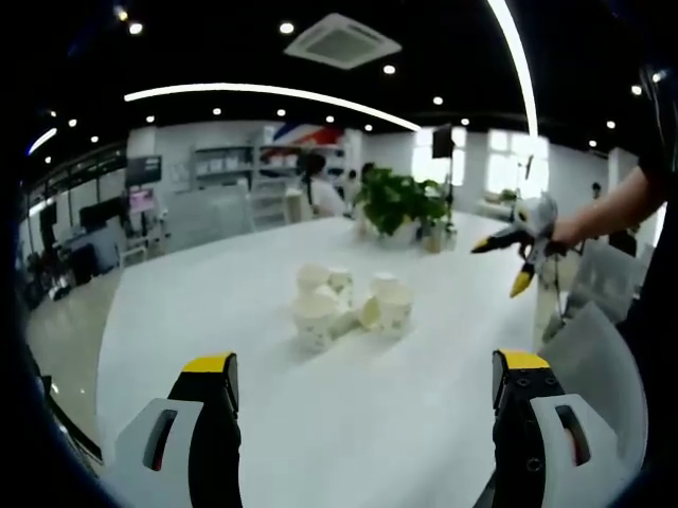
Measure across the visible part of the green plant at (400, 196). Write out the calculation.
Physical size ≈ 29.6 cm
Edge pixels: (364, 208), (437, 184)
Apparent size = √((437 − 364)² + (208 − 184)²) = 77 px
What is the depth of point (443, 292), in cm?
55.9
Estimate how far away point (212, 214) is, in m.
0.913
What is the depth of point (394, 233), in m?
0.867
